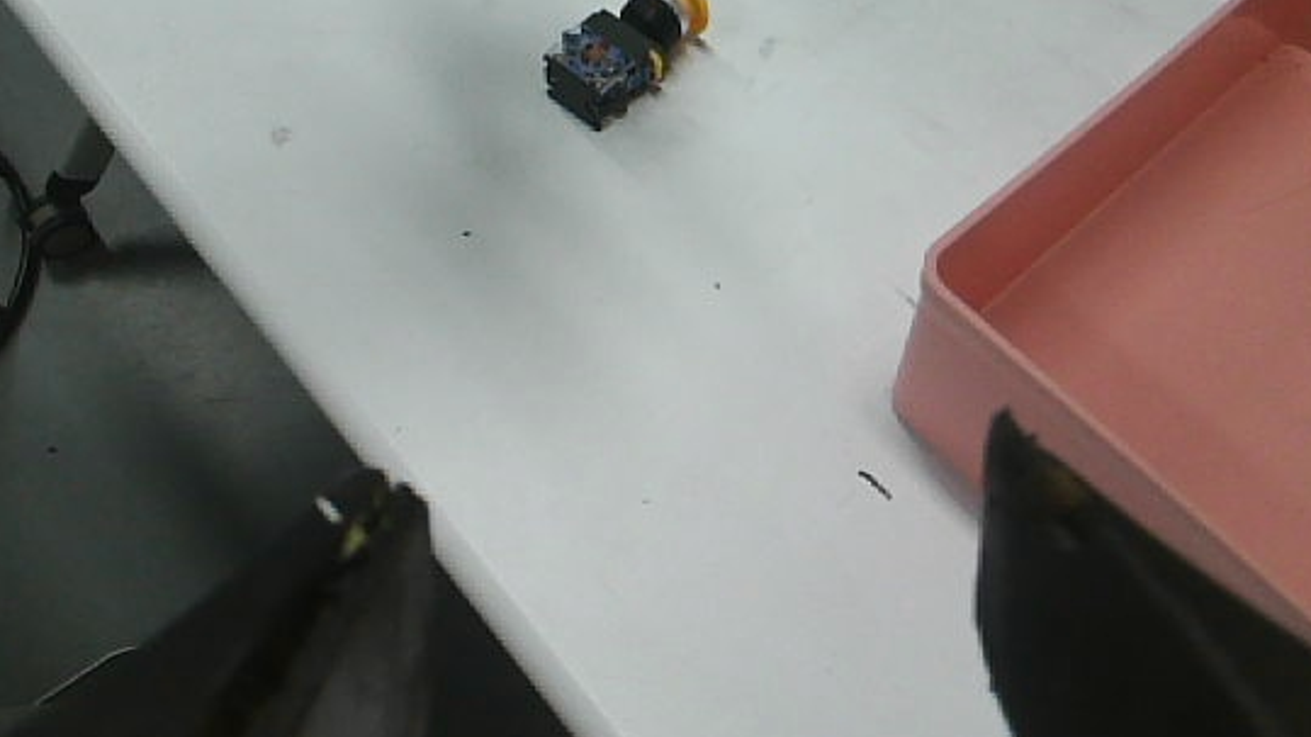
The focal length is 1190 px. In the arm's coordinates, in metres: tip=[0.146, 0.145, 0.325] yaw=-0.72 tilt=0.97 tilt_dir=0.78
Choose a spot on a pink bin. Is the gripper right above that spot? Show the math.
Pink bin: pixel (1207, 297)
Going straight down, the gripper lands: below the picture
Error right in the picture ≈ 0.240 m
Error up in the picture ≈ 0.216 m
Picture right, in the arm's axes = (cos(yaw), sin(yaw)) = (cos(-0.72), sin(-0.72)) = (0.752, -0.659)
Picture up, in the arm's axes = (-sin(yaw), cos(yaw)) = (0.659, 0.752)
Move = error right · picture right + error up · picture up = 0.240 · (0.752, -0.659) + 0.216 · (0.659, 0.752) = (0.323, 0.004) m
Goal = tip + move = (0.146, 0.145) + (0.323, 0.004) = (0.469, 0.149) m
Length of the move = √(0.323² + 0.004²) = 0.323 m
Lined up (within 0.02 m)? 0.323 ≥ 0.02, so no
